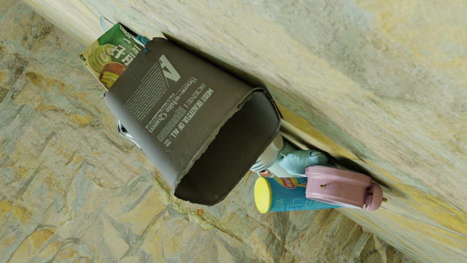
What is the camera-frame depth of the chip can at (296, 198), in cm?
69.4
